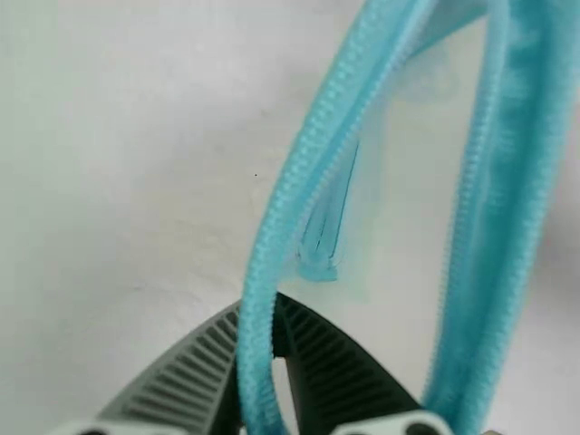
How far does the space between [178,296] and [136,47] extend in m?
0.19

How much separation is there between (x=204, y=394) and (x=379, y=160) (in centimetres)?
21.3

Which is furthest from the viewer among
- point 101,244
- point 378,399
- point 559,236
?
point 101,244

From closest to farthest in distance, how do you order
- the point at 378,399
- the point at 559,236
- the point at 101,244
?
the point at 378,399 → the point at 559,236 → the point at 101,244

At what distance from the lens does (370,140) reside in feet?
0.89

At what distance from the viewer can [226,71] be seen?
29.3 cm

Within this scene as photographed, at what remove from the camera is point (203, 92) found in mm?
298

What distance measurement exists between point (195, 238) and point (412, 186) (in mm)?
160

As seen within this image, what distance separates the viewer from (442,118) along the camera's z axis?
0.861 feet

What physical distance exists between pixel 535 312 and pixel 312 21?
23.9 centimetres

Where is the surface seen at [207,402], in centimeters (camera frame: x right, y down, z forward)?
(-1.7, 3.9, 8.8)

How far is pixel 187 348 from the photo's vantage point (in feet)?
0.34

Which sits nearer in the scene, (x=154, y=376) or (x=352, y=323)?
(x=154, y=376)

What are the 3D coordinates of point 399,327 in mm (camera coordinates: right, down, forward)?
(74, 73, 276)

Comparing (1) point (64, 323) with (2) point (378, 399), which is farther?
(1) point (64, 323)

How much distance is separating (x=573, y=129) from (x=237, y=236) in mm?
226

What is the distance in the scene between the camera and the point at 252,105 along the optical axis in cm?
29.0

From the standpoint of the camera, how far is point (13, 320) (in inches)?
13.59

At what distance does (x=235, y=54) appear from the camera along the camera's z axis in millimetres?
291

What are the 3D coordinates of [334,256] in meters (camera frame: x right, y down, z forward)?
(0.031, 0.025, 0.281)

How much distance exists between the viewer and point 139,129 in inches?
12.22

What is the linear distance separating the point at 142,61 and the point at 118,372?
0.24 metres

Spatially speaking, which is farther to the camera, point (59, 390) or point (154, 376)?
point (59, 390)
